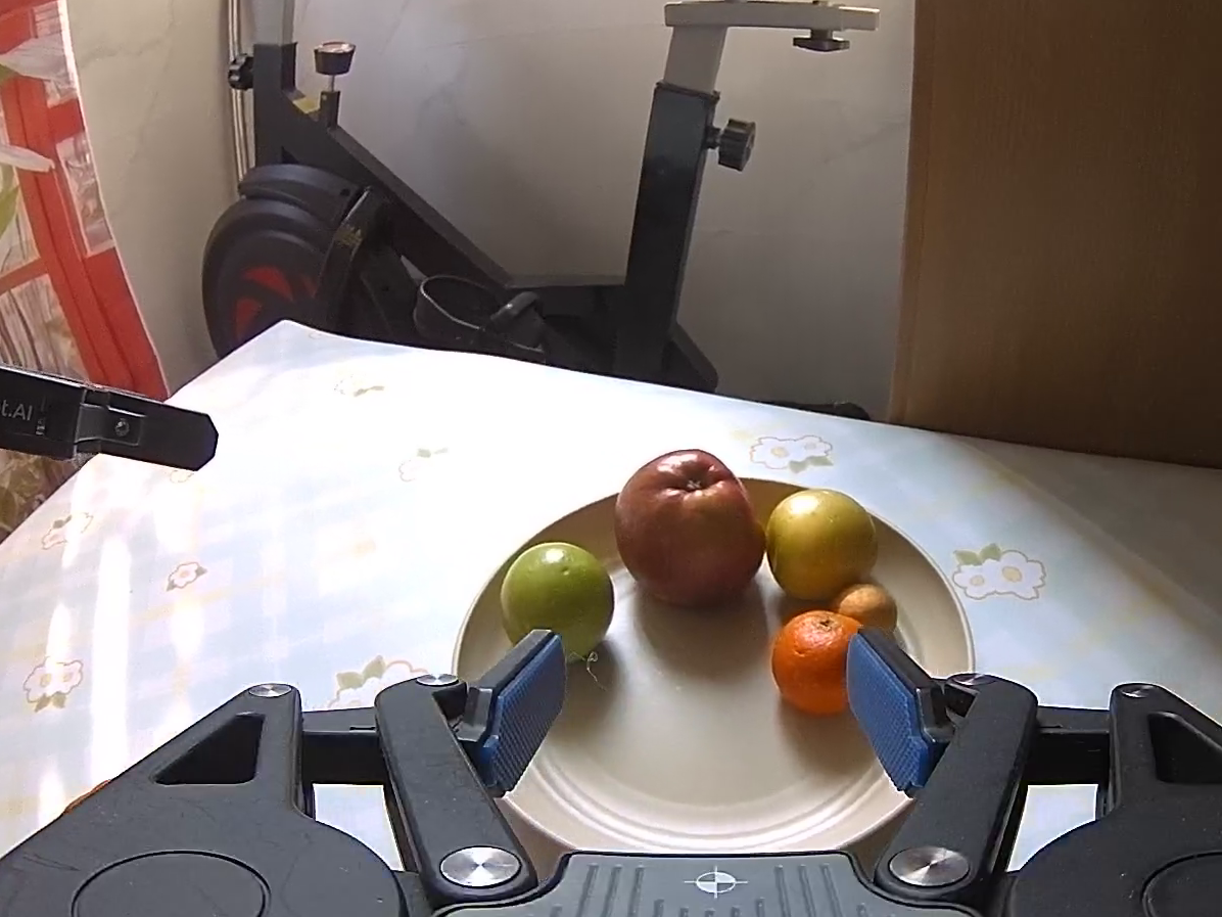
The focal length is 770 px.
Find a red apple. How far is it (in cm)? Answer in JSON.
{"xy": [688, 526], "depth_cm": 29.3}
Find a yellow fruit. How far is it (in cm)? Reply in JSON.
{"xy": [818, 536], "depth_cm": 29.8}
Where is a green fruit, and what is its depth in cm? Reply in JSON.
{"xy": [557, 587], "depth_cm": 27.7}
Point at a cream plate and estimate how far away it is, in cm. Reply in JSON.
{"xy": [676, 748], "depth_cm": 26.6}
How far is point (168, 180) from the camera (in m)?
0.999
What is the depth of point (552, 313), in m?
0.877
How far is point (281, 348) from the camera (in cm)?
56.8
